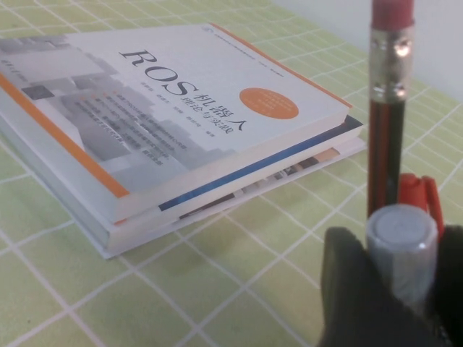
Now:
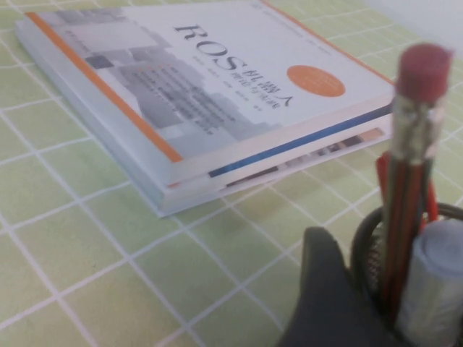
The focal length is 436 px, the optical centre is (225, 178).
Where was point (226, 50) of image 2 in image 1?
[176, 75]
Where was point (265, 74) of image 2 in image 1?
[217, 99]
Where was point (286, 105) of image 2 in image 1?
[240, 130]
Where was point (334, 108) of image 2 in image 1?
[288, 130]
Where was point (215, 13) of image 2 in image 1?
[164, 37]
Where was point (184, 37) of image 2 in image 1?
[132, 63]
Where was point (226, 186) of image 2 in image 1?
[179, 218]
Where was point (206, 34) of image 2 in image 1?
[155, 59]
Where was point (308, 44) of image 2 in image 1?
[260, 66]
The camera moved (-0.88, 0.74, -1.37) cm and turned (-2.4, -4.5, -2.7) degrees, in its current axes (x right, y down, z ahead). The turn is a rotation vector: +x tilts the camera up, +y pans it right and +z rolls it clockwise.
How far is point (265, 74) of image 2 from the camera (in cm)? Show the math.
Match in image 1: (217, 99)
Lens distortion: small
With the camera's turn undone = (217, 99) rotated by (2.4, 4.5, 2.7) degrees = (256, 80)
Disparity in x = 256 - 265 = -9 px, too small to triangulate
Depth by eye: about 35.9 cm
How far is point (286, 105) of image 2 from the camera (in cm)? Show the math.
Match in image 1: (240, 130)
Lens distortion: small
With the camera's turn undone = (240, 130) rotated by (2.4, 4.5, 2.7) degrees = (277, 113)
Disparity in x = 277 - 286 = -9 px, too small to triangulate
Depth by eye: about 32.9 cm
